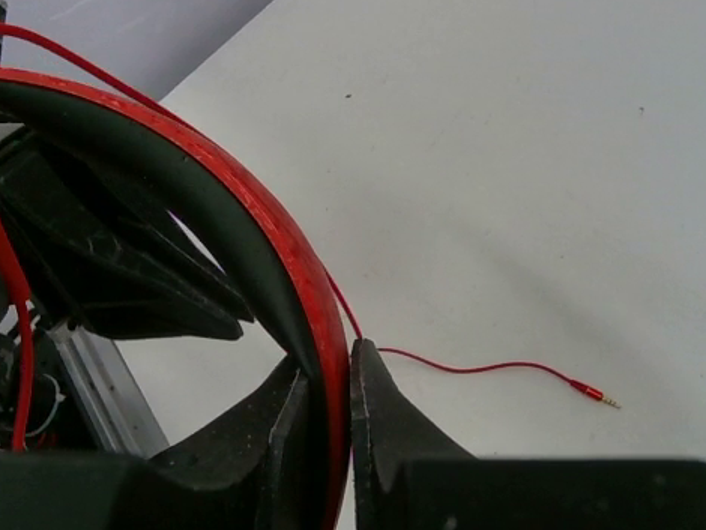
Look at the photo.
**Question:** How far away from the viewer does the spot at (549, 27) sit, in centimetres? A rough figure will do.
**Answer:** ~61 centimetres

**Question:** is the spot at (229, 144) behind the spot at (214, 27) depth-wise
Return a boolean.
**Answer:** false

**Question:** depth of the spot at (83, 225)
(Unit: centimetres) A rough figure will do.
**Answer:** ~26 centimetres

**Question:** Is the spot at (153, 386) nearer to the camera than the spot at (335, 96), or the other way round?
**Answer:** the spot at (153, 386)

**Question:** Give the depth of the spot at (379, 186) relative to the camera. (Unit: centimetres) A rough figure will do.
**Answer:** ~60 centimetres

